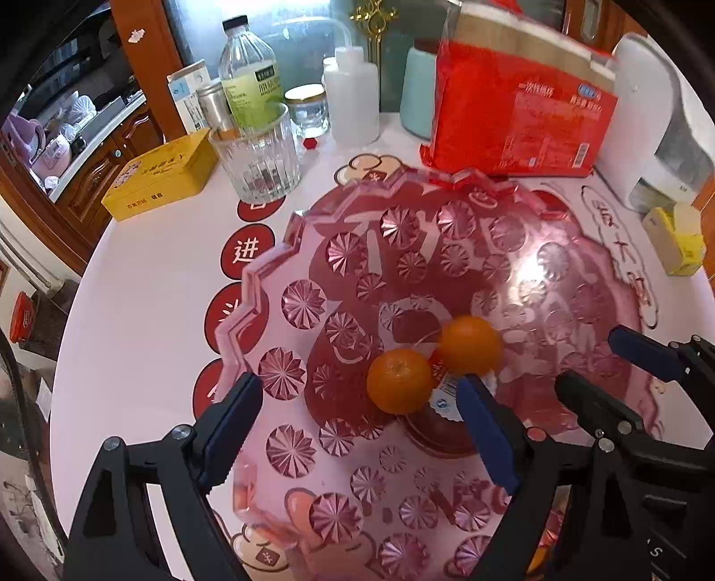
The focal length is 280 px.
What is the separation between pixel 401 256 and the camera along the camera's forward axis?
189 mm

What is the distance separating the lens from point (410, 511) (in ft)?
0.397

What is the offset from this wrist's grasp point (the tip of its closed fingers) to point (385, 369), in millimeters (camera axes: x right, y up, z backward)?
(17, -2, -19)

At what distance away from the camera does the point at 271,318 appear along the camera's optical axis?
0.474 ft

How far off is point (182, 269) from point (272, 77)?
24.8cm

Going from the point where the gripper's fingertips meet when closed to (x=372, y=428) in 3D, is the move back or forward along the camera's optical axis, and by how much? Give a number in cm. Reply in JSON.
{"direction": "forward", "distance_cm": 3.0}

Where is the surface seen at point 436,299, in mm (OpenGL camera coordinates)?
(60, 3, -199)

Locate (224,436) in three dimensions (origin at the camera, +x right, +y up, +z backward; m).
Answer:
(-0.042, -0.043, -0.074)

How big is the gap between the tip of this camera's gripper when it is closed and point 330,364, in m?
0.038

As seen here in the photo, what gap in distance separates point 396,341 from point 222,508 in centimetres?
18.2

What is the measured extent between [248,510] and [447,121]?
1.065ft

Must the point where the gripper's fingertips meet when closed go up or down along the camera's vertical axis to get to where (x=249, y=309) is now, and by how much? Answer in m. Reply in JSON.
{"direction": "up", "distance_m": 0.031}

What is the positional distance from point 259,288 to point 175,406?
0.136 meters

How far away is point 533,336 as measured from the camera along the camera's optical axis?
0.181 m

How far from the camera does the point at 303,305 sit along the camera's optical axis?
0.160 meters

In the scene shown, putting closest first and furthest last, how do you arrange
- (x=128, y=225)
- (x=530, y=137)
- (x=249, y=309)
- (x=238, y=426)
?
1. (x=238, y=426)
2. (x=249, y=309)
3. (x=530, y=137)
4. (x=128, y=225)

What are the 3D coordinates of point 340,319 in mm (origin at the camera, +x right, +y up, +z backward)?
(-10, -10, -176)

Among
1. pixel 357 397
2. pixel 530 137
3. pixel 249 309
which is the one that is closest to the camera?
pixel 249 309

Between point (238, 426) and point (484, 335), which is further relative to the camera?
point (484, 335)

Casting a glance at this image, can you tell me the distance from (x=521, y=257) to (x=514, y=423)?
149 mm

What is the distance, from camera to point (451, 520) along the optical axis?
0.133 m

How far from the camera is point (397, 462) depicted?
0.149 metres

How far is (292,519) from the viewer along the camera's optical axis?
9.4cm

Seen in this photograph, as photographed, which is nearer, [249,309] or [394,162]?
[249,309]

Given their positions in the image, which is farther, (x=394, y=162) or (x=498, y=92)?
(x=394, y=162)

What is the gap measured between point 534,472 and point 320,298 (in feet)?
0.470

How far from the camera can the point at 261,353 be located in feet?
0.445
